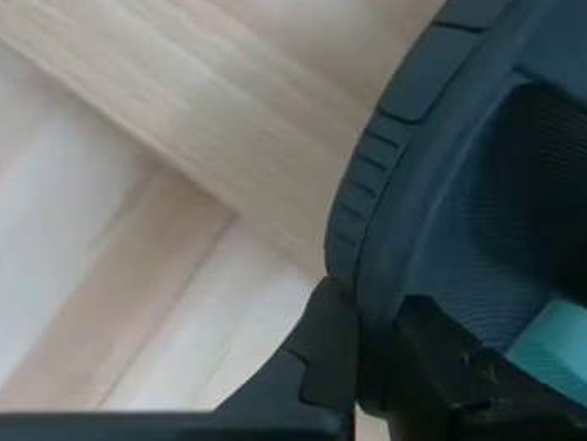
### From the camera, how far is the point at (581, 36)? Roughly is fine.
From the viewpoint of this photo, the point at (581, 36) is 9 centimetres away.

### What's the depth to the point at (17, 261)? Roughly is fine.
In this image, the depth of the point at (17, 261) is roughly 20 centimetres.

### Depth estimate for the point at (394, 191), please. Roughly is fine.
In camera coordinates, the point at (394, 191) has a depth of 9 centimetres.

### How far is the point at (431, 182) from me, looking through this camera? Roughly is fine.
The distance from the camera to the point at (431, 182) is 9 centimetres.

### Give the depth of the point at (508, 286) relative to the camera. Roughly is fine.
From the viewpoint of this photo, the point at (508, 286) is 15 centimetres away.

